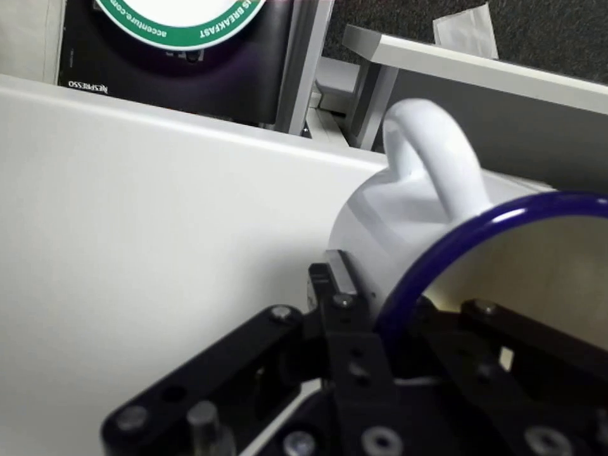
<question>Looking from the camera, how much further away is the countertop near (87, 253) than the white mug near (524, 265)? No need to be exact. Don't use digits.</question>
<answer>twelve centimetres</answer>
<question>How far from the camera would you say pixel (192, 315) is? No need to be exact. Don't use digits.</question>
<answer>thirty-three centimetres</answer>
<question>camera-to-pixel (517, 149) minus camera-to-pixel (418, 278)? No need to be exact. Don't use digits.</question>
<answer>thirty-six centimetres</answer>
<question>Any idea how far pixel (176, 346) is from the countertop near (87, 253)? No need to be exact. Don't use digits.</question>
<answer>ten centimetres</answer>
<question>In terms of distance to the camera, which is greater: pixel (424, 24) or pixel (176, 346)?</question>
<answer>pixel (424, 24)</answer>
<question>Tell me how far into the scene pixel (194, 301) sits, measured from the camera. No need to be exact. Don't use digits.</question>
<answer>thirty-three centimetres</answer>
